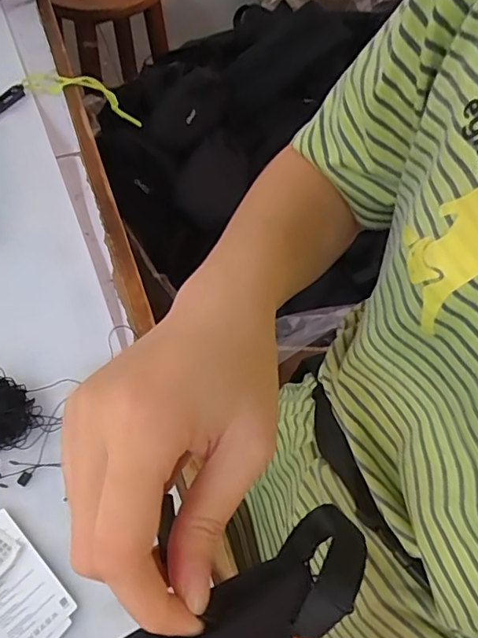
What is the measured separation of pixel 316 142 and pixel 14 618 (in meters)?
0.361

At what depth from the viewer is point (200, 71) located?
0.824m

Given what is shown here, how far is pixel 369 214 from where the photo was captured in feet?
1.128

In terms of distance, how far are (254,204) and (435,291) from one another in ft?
0.406

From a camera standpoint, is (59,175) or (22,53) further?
(22,53)

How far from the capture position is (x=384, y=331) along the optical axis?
0.282 m

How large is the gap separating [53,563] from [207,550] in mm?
229

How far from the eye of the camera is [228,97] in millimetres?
826

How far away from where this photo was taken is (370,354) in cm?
29.8

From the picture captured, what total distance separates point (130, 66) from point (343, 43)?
0.601 meters

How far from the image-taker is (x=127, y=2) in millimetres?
1072

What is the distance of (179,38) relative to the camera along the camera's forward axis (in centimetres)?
214.9

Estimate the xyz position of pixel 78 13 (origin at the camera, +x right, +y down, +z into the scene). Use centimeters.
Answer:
(-31.8, -58.6, 105.3)

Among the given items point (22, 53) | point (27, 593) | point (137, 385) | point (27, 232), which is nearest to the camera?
point (137, 385)

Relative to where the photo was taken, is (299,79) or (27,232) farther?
(299,79)

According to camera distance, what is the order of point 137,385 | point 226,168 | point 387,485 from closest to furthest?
point 137,385
point 387,485
point 226,168

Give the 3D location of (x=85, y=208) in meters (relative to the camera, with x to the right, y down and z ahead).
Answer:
(-0.160, -0.111, 0.537)

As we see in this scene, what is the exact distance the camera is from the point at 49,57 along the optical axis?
0.677 meters

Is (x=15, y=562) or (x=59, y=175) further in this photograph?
(x=59, y=175)

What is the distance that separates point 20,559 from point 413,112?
0.357m

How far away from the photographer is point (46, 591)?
0.327 meters

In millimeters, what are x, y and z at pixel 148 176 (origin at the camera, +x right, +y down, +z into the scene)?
(-134, -200, 764)

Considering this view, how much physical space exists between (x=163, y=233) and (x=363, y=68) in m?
0.472
